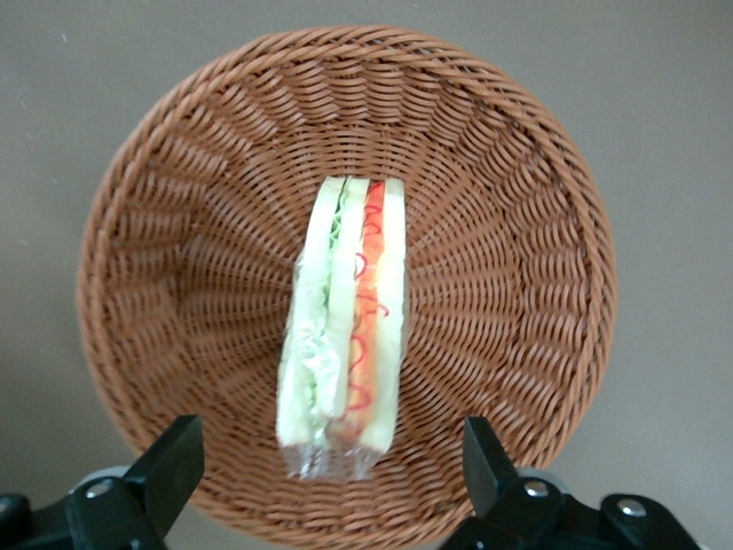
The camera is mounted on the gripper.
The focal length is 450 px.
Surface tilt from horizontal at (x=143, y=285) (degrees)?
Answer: 60°
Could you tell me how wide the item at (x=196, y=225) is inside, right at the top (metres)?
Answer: 0.272 m
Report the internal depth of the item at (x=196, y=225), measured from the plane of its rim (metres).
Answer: 0.047 m
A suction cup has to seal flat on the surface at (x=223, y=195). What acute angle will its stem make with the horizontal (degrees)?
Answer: 88°
